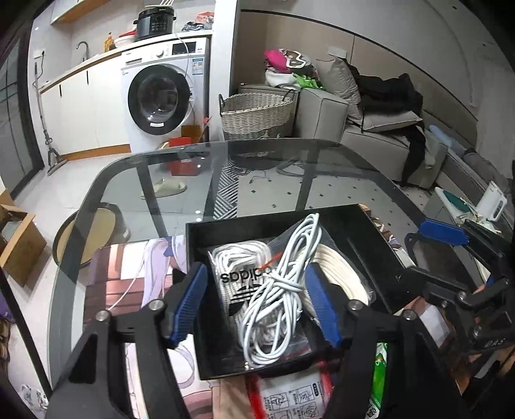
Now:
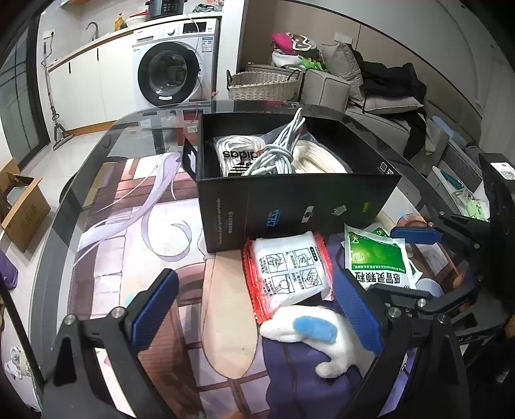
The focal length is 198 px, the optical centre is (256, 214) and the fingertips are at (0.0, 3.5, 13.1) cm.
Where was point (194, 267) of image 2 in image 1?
[201, 393]
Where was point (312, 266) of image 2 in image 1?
[312, 401]
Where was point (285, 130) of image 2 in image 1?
[294, 242]
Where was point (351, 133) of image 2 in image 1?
[368, 223]
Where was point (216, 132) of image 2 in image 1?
[210, 237]
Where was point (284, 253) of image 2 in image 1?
[287, 392]
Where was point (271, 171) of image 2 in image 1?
[277, 310]
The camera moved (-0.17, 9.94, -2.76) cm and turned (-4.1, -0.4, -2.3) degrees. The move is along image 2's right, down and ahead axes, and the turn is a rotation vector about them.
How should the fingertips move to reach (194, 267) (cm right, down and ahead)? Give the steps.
Match in image 1: (201, 393)
Lens distortion: too large to triangulate
Estimated depth ≈ 14.8 cm
Right of the camera ≈ -5.0 cm
Down from the camera ≈ 4.2 cm
From the fingertips = (right, down, depth) − fingertips = (-5.0, 4.2, 14.8) − (0.0, 3.5, 13.1) = (-5.0, 0.7, 1.7) cm
Would closing now pinch that exact spot? no
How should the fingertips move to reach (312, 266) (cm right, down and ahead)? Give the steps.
Match in image 1: (312, 401)
Lens distortion: too large to triangulate
Estimated depth ≈ 13.3 cm
Right of the camera ≈ 3.9 cm
Down from the camera ≈ 3.7 cm
From the fingertips = (right, down, depth) − fingertips = (3.9, 3.7, 13.3) − (0.0, 3.5, 13.1) = (3.9, 0.2, 0.2) cm
Would closing now pinch that exact spot? maybe
